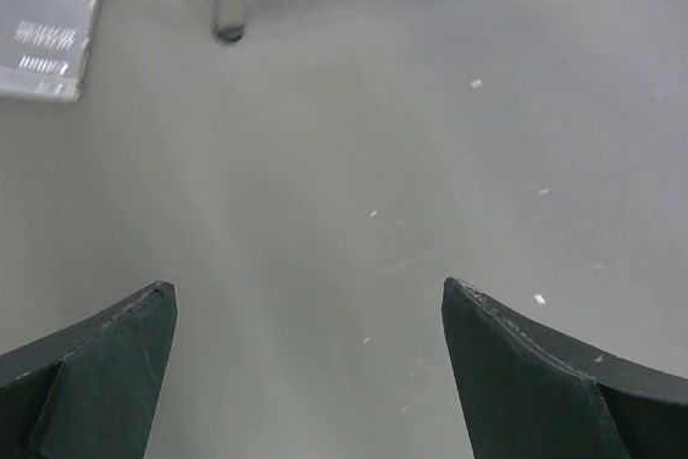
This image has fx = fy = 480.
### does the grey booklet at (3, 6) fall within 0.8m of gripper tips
Yes.

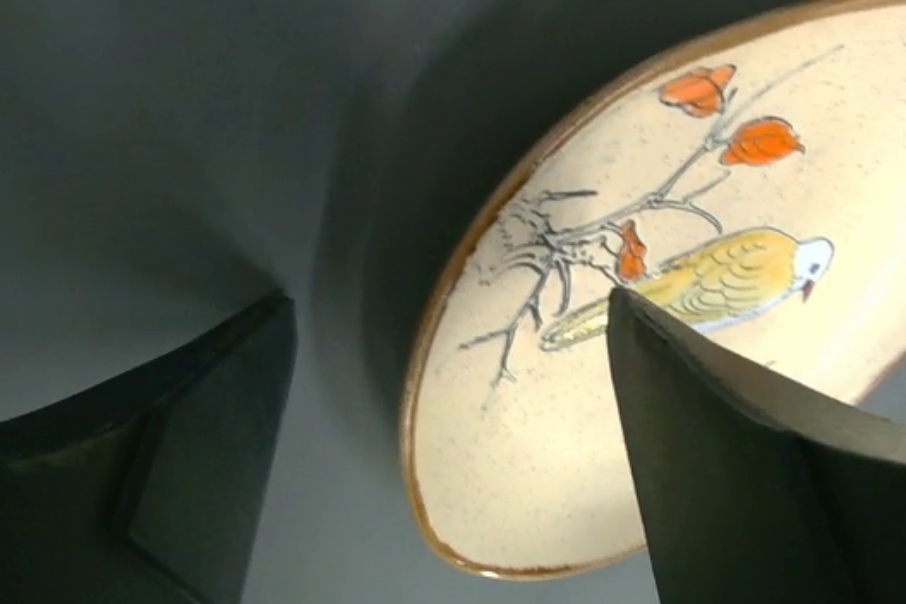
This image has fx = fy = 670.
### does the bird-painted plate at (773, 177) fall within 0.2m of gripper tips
Yes.

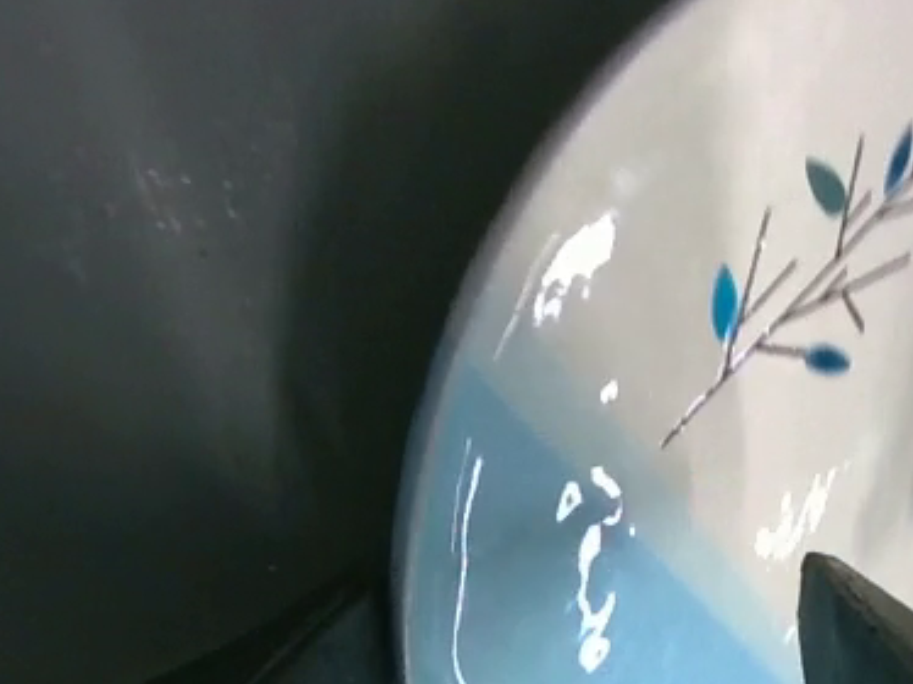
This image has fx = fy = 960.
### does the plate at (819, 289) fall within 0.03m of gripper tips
No.

